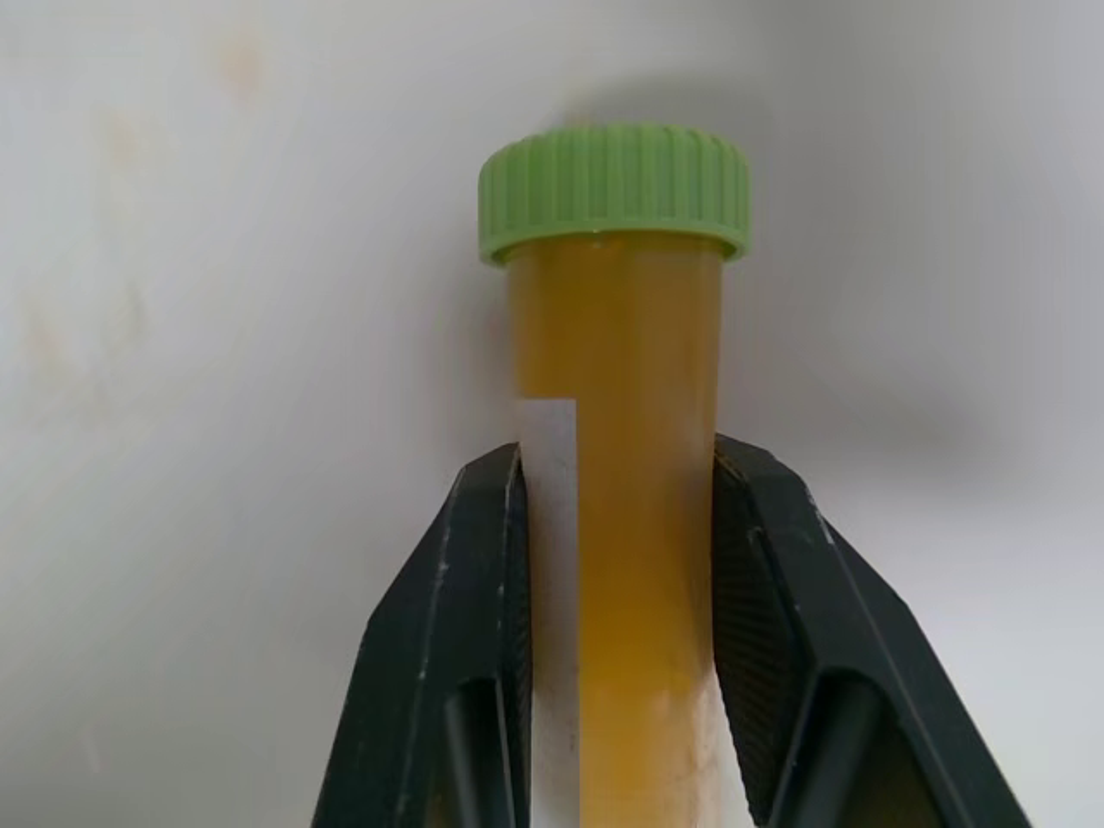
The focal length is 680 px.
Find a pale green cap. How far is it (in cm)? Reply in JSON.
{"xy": [618, 176], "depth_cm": 7.0}
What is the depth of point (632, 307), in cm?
7.3
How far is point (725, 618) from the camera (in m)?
0.078
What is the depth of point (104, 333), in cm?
11.0
